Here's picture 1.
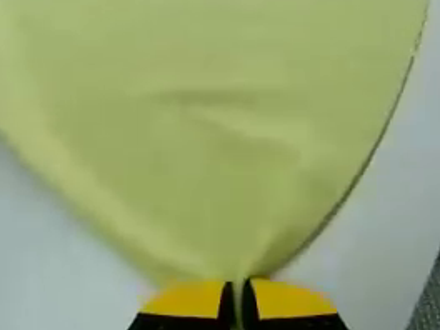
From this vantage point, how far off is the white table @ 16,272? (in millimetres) 136 mm
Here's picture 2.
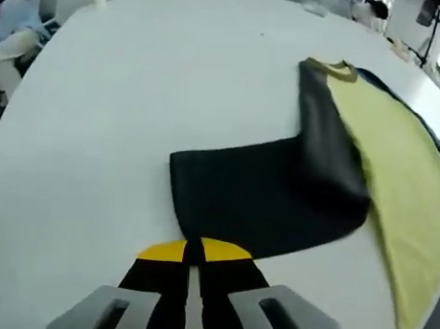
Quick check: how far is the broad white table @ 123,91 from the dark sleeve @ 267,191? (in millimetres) 199 mm
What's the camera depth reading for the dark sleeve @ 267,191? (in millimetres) 164 mm
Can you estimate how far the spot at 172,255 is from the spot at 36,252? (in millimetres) 129 mm
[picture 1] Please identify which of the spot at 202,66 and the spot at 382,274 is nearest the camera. the spot at 382,274
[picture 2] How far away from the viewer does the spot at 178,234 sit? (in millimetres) 141 mm
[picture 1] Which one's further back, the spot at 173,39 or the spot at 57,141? the spot at 173,39
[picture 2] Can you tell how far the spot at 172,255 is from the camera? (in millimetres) 91 mm
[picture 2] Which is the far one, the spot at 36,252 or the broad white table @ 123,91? the broad white table @ 123,91
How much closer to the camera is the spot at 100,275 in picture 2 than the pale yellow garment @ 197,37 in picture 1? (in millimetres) 64 mm
